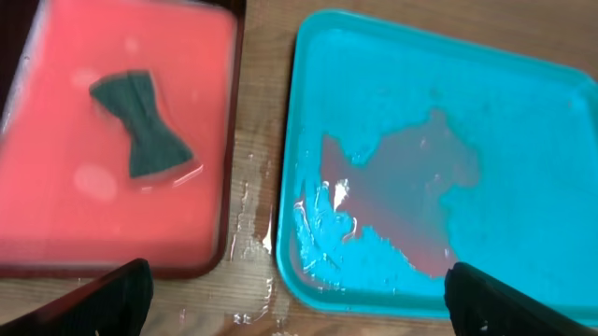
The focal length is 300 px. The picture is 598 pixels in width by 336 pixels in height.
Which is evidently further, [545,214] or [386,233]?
[545,214]

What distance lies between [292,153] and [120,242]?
15.9 cm

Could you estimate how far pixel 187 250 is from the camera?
0.801 ft

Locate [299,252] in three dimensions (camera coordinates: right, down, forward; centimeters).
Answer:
(0.0, 7.3, 26.3)

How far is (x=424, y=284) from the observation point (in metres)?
0.279

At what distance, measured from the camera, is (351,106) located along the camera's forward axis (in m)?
0.316

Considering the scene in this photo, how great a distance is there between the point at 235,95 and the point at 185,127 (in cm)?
5.5

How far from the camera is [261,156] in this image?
28.4cm

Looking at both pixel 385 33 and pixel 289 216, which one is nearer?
pixel 289 216

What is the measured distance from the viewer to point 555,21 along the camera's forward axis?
434 mm

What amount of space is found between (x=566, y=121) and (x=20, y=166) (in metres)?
0.574

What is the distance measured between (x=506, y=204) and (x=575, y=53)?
0.912 feet

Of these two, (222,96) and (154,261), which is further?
(222,96)

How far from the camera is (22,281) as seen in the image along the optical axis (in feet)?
0.711

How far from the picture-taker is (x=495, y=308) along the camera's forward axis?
73 millimetres

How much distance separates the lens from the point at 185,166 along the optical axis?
257mm

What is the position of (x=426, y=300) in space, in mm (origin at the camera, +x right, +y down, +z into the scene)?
(116, 120, 275)
